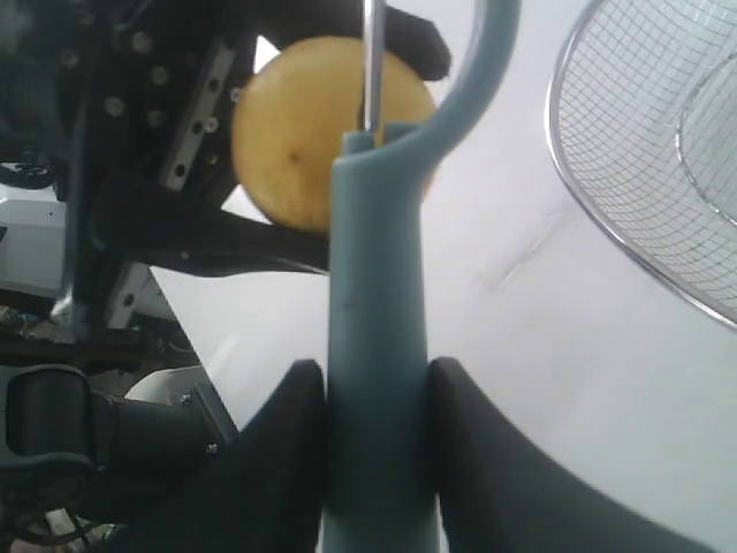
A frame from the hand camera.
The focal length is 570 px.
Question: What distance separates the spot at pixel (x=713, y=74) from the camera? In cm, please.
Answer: Roughly 32.3 centimeters

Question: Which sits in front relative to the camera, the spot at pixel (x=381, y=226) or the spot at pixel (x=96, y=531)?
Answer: The spot at pixel (x=381, y=226)

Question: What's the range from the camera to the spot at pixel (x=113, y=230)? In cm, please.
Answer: Roughly 15.8 centimeters

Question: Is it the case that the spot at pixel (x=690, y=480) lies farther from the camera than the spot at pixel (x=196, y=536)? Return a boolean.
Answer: True

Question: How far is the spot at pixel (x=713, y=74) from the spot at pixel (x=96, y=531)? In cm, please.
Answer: Roughly 53.6 centimeters

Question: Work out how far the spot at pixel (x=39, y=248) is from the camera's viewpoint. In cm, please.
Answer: Roughly 132.7 centimeters

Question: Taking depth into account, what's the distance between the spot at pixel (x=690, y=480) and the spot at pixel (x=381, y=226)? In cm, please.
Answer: Roughly 24.4 centimeters

